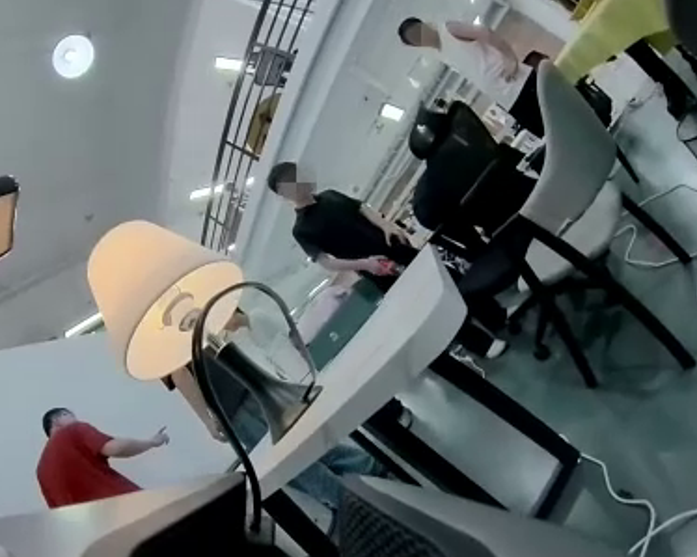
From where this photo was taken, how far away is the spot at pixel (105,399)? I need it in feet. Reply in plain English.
Close to 5 ft.
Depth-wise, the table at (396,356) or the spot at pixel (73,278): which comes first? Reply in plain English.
Pretty sure it's the table at (396,356).
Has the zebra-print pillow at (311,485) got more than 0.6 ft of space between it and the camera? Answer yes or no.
I don't see any zebra-print pillow in this image.
